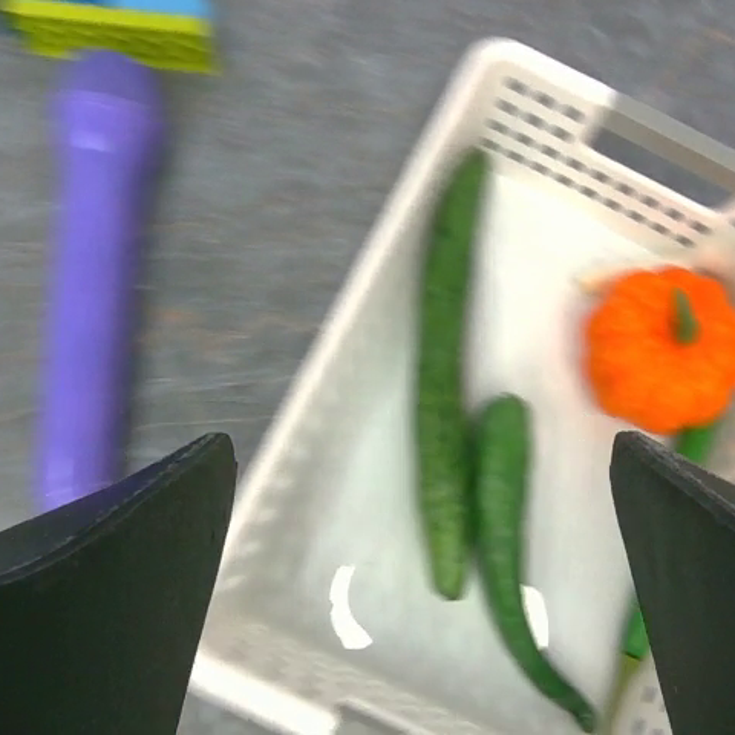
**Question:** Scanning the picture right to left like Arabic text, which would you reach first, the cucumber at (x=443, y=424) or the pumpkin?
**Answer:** The pumpkin.

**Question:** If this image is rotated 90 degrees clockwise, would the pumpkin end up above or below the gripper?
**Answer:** Below.

